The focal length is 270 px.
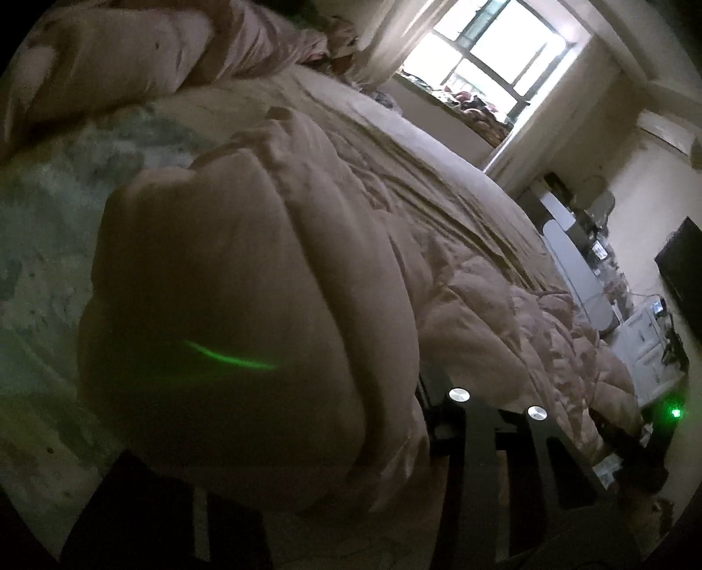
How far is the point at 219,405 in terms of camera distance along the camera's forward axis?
53mm

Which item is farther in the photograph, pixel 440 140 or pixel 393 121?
pixel 440 140

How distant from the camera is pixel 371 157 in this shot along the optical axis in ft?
1.894

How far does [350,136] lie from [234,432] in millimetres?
689

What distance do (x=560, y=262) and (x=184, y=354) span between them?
218.2 centimetres

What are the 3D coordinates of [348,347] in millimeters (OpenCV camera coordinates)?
(-1, 17, 67)

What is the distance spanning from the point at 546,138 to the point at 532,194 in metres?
0.599

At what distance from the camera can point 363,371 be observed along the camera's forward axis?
66 millimetres

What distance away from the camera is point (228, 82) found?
0.544 metres

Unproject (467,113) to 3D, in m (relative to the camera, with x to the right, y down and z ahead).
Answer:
(1.074, -1.540, 1.995)

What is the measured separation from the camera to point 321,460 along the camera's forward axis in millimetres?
57

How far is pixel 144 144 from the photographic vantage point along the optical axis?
10.31 inches

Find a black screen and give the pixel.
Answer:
(685, 272)

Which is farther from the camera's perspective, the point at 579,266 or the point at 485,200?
the point at 579,266

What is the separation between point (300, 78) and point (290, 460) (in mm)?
1215

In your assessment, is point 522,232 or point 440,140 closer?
point 522,232

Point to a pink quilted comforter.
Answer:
[245, 272]

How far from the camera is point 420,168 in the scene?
70.3 cm

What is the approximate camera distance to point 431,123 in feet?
6.960
